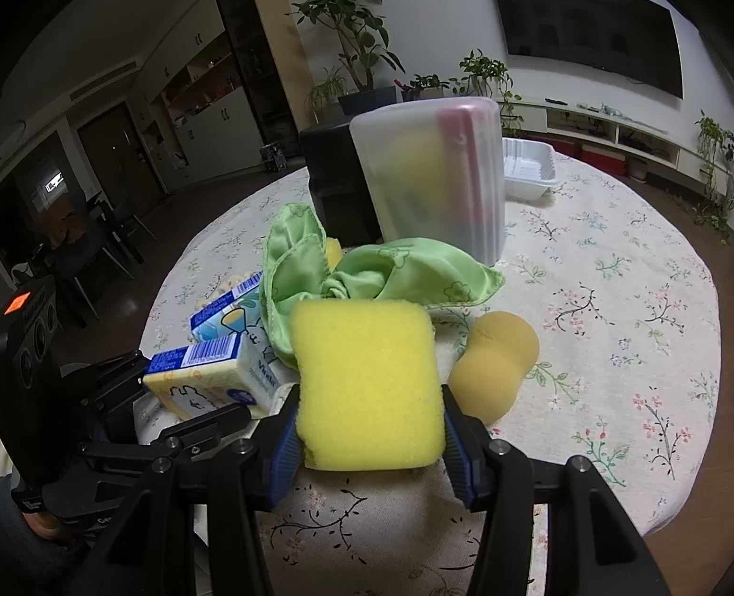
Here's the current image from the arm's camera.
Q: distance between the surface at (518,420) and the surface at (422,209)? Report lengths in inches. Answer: about 6 inches
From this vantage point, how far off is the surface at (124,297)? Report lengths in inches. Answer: about 64 inches
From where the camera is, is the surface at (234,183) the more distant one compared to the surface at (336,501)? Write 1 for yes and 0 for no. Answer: 1
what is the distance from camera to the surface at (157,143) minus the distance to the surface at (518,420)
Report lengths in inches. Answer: about 126 inches
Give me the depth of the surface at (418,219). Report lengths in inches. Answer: about 8 inches
